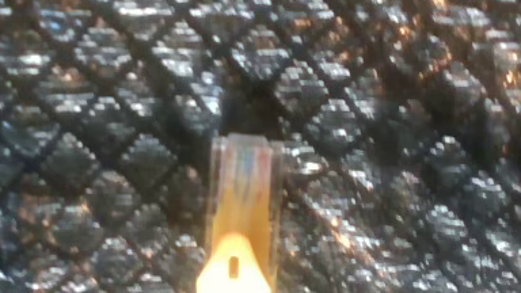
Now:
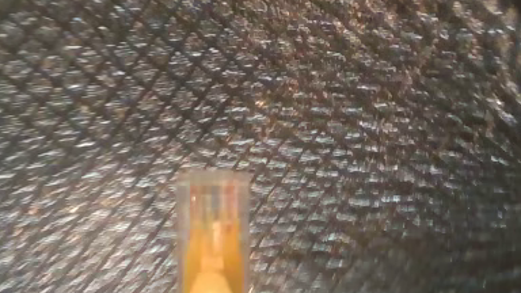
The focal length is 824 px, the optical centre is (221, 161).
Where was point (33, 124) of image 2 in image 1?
out of view
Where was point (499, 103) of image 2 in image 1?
out of view
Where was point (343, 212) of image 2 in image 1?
out of view
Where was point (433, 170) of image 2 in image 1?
out of view
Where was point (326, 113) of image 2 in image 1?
out of view
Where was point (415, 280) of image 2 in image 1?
out of view
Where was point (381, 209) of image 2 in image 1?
out of view
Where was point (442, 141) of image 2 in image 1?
out of view
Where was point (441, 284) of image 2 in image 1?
out of view
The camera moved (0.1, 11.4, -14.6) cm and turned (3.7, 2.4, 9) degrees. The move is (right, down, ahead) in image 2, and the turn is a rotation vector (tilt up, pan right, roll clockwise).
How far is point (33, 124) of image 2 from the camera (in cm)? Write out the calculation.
Same point in image 1: out of view, so can't triangulate
Estimated depth ≈ 29.6 cm
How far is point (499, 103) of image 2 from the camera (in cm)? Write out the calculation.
Same point in image 1: out of view, so can't triangulate
Estimated depth ≈ 32.3 cm
